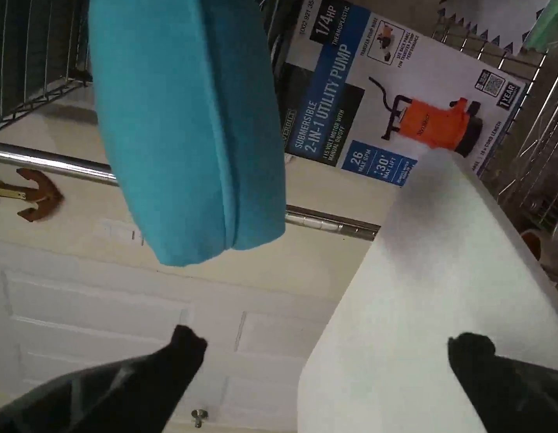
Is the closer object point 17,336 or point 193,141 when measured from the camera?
point 193,141

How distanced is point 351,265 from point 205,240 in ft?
3.38

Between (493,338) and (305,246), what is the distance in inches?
36.65

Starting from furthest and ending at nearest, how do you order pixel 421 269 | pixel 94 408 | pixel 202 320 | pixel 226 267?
pixel 202 320 → pixel 226 267 → pixel 421 269 → pixel 94 408

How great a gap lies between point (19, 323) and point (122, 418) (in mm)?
1539

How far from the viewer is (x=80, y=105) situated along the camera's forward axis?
37.32 inches

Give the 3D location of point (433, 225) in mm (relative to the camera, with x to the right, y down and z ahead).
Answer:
(135, 6, 321)

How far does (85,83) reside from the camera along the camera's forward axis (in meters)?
0.83

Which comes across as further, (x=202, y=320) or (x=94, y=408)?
(x=202, y=320)

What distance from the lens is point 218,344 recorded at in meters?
1.37

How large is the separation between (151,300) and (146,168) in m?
1.17

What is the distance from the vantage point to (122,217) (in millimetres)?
1079

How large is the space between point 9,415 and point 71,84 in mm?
897

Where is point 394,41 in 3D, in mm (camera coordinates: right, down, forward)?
(138, -215, 453)

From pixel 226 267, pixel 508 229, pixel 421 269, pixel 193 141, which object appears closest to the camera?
pixel 193 141

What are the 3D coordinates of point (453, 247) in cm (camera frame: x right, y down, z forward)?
(13.6, 2.2, 28.2)

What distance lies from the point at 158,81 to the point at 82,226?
1053 millimetres

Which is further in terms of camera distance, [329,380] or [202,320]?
[202,320]

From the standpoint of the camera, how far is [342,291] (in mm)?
1229

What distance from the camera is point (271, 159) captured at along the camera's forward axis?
0.19m

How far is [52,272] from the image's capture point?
3.904 feet

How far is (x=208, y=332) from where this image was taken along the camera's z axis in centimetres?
133.8

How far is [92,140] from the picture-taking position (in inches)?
38.71
